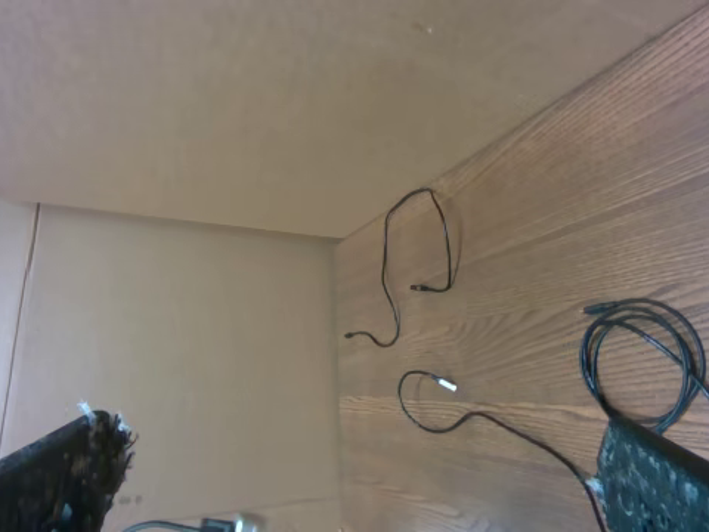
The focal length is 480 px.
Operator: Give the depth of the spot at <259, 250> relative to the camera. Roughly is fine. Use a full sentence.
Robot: The spot at <259, 250> lies at roughly 1.12 meters from the camera.
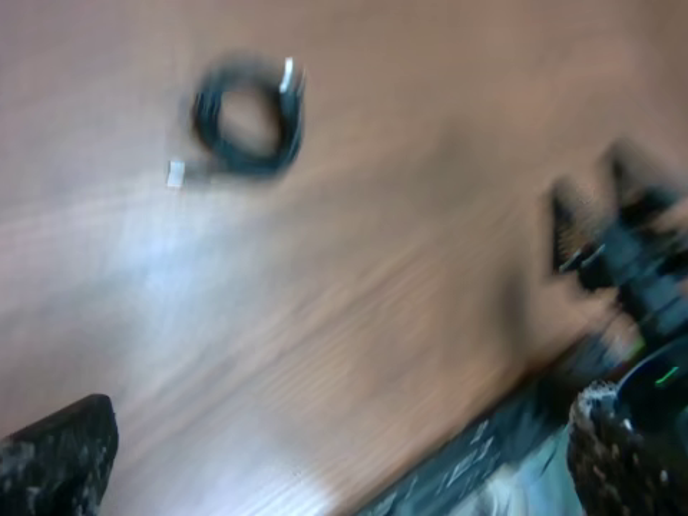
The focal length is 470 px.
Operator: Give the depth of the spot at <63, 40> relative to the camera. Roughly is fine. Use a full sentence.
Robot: The spot at <63, 40> lies at roughly 0.41 meters from the camera.
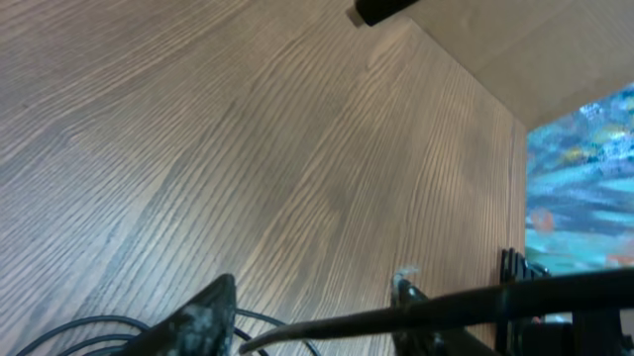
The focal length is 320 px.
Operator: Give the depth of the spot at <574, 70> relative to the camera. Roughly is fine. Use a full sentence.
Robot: The spot at <574, 70> lies at roughly 0.67 meters from the camera.
